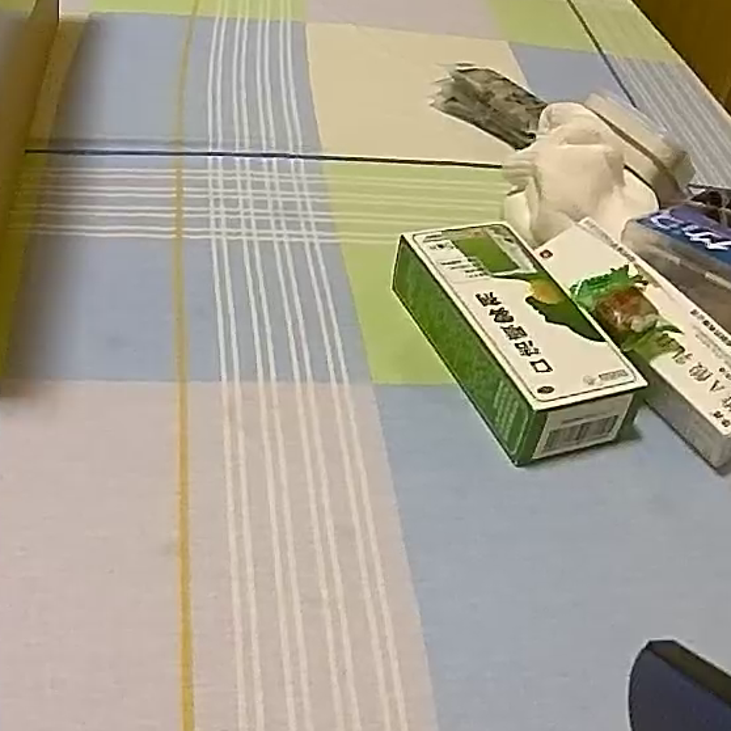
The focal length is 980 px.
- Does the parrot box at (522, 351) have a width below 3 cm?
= Nope.
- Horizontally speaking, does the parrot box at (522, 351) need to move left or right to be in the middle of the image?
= left
